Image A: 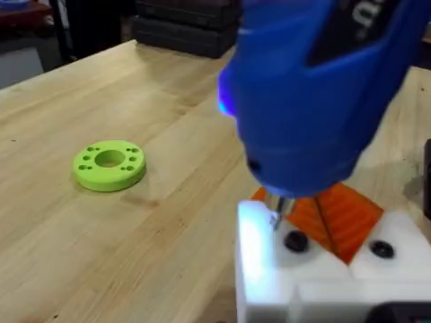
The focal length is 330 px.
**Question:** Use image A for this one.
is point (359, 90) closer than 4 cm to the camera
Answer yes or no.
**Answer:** no

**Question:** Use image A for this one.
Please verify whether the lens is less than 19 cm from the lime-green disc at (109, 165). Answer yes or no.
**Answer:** no

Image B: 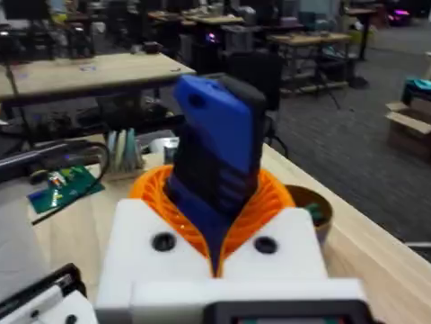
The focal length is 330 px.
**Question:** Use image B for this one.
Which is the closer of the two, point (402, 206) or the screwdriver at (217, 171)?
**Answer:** Should be the screwdriver at (217, 171).

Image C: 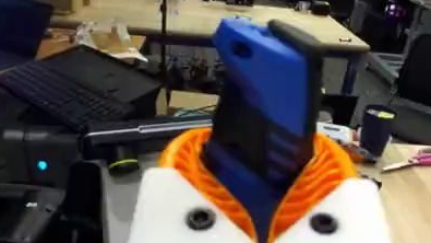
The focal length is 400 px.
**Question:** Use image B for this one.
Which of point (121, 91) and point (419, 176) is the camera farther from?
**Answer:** Point (419, 176) is the farther one.

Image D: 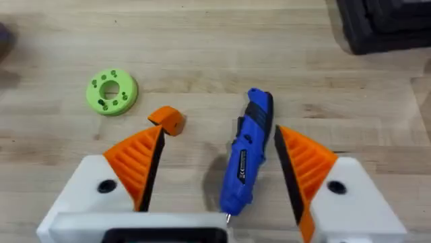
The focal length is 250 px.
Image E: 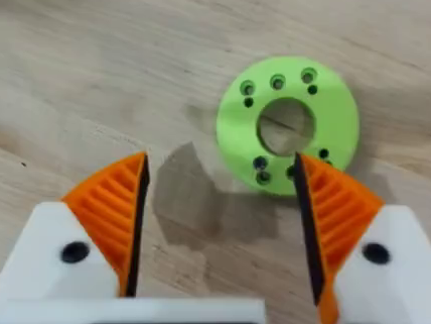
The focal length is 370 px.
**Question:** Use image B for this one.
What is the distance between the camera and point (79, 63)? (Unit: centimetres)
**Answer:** It's about 287.6 cm away.

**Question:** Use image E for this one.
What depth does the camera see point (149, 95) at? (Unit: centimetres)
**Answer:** The depth is 27.1 cm.

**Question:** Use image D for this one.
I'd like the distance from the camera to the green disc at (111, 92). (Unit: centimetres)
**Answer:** 46.6 cm from the camera.

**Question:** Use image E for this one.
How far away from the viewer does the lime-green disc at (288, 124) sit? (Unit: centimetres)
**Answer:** Looks like 25.2 cm.

